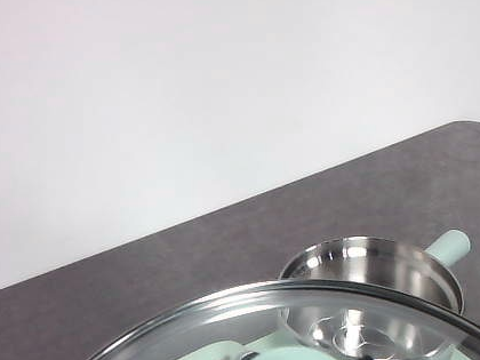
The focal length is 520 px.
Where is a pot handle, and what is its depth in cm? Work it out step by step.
Location: (450, 246)
Edge pixels: (439, 237), (460, 258)
Apparent span = √((460 − 439)² + (258 − 237)²) = 30 px
Physical span ≈ 2.9 cm
Distance = focal length × physical span / apparent span = 520 × 2.9 / 30 = 50.3 cm
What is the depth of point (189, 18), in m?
0.652
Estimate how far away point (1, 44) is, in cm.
55.2
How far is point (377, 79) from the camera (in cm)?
88.5
